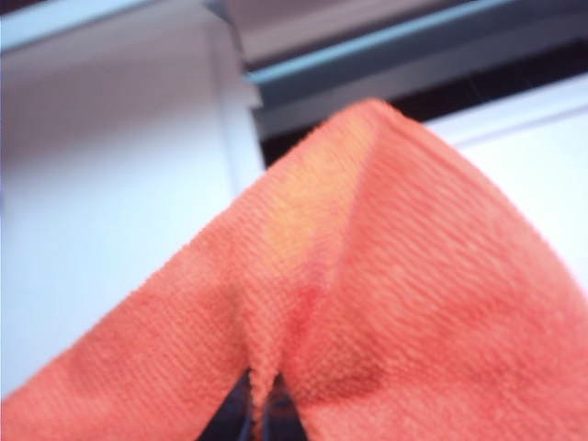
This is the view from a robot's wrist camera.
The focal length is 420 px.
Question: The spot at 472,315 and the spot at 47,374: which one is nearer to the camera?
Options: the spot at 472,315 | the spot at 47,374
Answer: the spot at 472,315

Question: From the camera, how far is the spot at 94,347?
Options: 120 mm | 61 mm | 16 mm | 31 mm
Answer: 120 mm

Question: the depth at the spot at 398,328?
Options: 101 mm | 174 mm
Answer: 101 mm

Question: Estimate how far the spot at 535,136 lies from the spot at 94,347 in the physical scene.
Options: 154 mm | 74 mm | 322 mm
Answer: 154 mm

